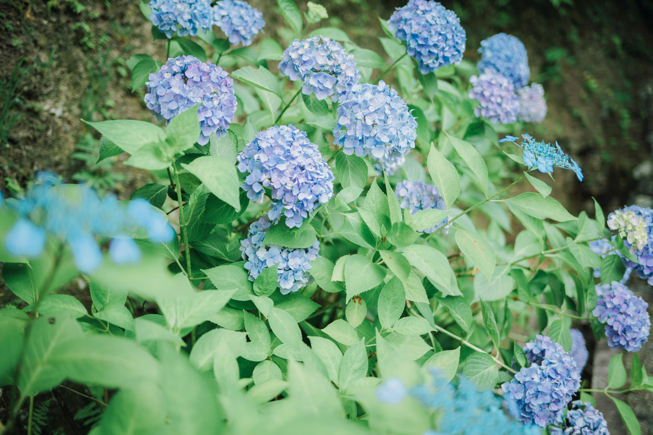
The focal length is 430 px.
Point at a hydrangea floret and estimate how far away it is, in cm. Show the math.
Pixel: (286, 173)
Endpoints: (257, 136), (313, 209)
Size in the image = √((313 - 257)² + (209 - 136)²) = 92 px
Real size ≈ 13.2 cm
Distance = focal length · real size / size in the image = 430 · 13.2 / 92 = 61.7 cm
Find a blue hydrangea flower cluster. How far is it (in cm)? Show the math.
Pixel: (81, 222)
Endpoints: (7, 203), (174, 233)
Size in the image = √((174 - 7)² + (233 - 203)²) = 170 px
Real size ≈ 15.7 cm
Distance = focal length · real size / size in the image = 430 · 15.7 / 170 = 39.7 cm
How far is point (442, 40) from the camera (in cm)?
84.4
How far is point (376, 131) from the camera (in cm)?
68.8
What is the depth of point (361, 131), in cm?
68.8
